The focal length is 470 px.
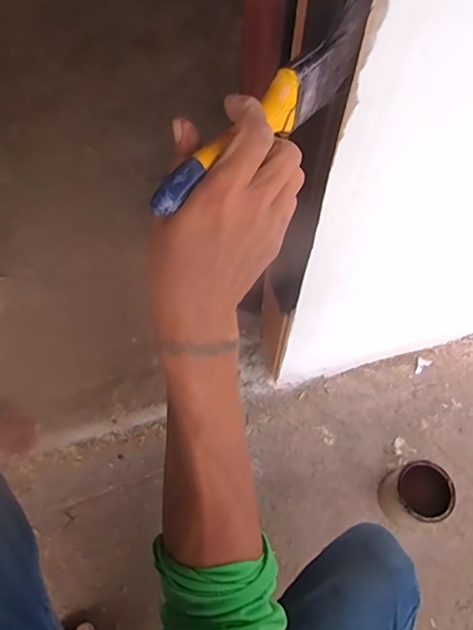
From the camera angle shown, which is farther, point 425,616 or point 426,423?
point 426,423

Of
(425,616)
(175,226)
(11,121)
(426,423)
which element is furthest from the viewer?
(11,121)

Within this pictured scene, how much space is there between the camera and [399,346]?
1000 mm

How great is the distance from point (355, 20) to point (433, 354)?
0.830m

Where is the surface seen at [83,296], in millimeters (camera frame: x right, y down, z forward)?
(-301, -36, 949)

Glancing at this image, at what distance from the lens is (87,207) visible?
3.491 feet

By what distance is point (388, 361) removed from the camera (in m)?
0.991

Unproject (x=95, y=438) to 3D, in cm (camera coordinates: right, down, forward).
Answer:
(-26.3, 23.2, 90.1)

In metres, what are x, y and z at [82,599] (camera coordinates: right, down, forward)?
(-0.252, 0.466, 0.786)

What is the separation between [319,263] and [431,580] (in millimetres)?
634

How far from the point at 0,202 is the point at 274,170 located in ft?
3.286

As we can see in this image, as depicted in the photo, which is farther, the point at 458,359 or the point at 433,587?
the point at 458,359

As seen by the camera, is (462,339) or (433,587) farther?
(462,339)

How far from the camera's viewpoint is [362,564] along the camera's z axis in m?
0.561

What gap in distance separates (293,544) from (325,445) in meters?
0.185

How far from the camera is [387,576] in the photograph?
21.98 inches

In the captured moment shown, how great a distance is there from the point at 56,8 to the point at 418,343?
1.465 meters

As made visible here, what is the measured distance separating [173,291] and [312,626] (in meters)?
0.459

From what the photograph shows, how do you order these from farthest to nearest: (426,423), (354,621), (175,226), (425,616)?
(426,423) > (425,616) > (354,621) > (175,226)

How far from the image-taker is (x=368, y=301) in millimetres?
1001

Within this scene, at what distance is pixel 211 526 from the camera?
0.316 metres

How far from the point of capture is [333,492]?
0.867m

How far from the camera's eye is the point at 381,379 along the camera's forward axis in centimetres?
97.4
